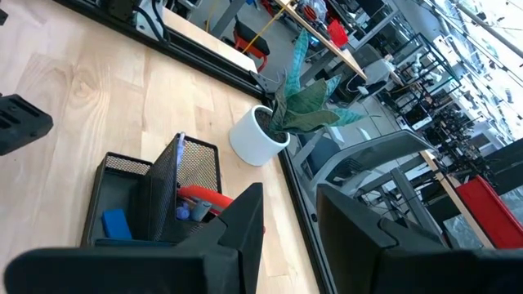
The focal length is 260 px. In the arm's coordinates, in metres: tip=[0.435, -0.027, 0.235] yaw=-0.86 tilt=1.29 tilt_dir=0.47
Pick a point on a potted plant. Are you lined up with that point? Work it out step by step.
Potted plant: pixel (300, 115)
Where the gripper would land if lowered vertically: below the picture
Error right in the picture: about 0.131 m
Error up in the picture: about 0.269 m
Picture right, in the arm's axes = (cos(yaw), sin(yaw)) = (cos(-0.86), sin(-0.86)) = (0.652, -0.758)
Picture up, in the arm's axes = (-sin(yaw), cos(yaw)) = (0.758, 0.652)
Move = error right * picture right + error up * picture up = 0.131 * (0.652, -0.758) + 0.269 * (0.758, 0.652) = (0.289, 0.076) m
Goal = tip + move = (0.435, -0.027) + (0.289, 0.076) = (0.724, 0.049) m
Distance to move = sqrt(0.289^2 + 0.076^2) = 0.299 m
Lined up (within 0.02 m)? 0.299 >= 0.02, so no
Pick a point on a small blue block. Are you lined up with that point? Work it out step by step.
Small blue block: pixel (117, 229)
Where the gripper would land if lowered vertically: below the picture
Error right in the picture: about -0.024 m
Error up in the picture: about 0.079 m
Picture right, in the arm's axes = (cos(yaw), sin(yaw)) = (cos(-0.86), sin(-0.86)) = (0.652, -0.758)
Picture up, in the arm's axes = (-sin(yaw), cos(yaw)) = (0.758, 0.652)
Move = error right * picture right + error up * picture up = -0.024 * (0.652, -0.758) + 0.079 * (0.758, 0.652) = (0.044, 0.070) m
Goal = tip + move = (0.435, -0.027) + (0.044, 0.070) = (0.479, 0.043) m
Distance to move = sqrt(0.044^2 + 0.070^2) = 0.083 m
Lined up (within 0.02 m)? 0.083 >= 0.02, so no
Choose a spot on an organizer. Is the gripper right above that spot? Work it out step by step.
Organizer: pixel (136, 184)
Where the gripper would land if lowered vertically: below the picture
Error right in the picture: about -0.026 m
Error up in the picture: about 0.142 m
Picture right, in the arm's axes = (cos(yaw), sin(yaw)) = (cos(-0.86), sin(-0.86)) = (0.652, -0.758)
Picture up, in the arm's axes = (-sin(yaw), cos(yaw)) = (0.758, 0.652)
Move = error right * picture right + error up * picture up = -0.026 * (0.652, -0.758) + 0.142 * (0.758, 0.652) = (0.091, 0.112) m
Goal = tip + move = (0.435, -0.027) + (0.091, 0.112) = (0.526, 0.085) m
Distance to move = sqrt(0.091^2 + 0.112^2) = 0.144 m
Lined up (within 0.02 m)? 0.144 >= 0.02, so no
